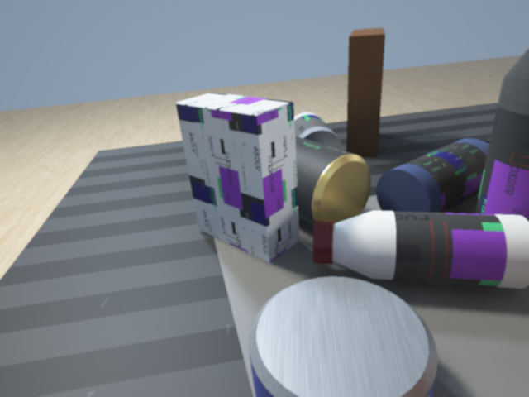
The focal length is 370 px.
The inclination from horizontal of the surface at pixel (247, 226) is 90 degrees.
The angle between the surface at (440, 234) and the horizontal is 35 degrees.
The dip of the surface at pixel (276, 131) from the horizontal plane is 90 degrees.
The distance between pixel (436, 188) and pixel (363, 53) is 19.5 cm.
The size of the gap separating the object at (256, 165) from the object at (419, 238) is 2.3 cm.
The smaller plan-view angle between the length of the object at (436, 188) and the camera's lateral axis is 35 degrees.
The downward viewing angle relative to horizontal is 27 degrees.
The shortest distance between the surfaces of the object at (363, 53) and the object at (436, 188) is 9.2 cm.
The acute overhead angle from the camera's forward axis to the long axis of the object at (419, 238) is 76 degrees.
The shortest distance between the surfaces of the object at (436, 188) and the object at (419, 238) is 2.2 cm.
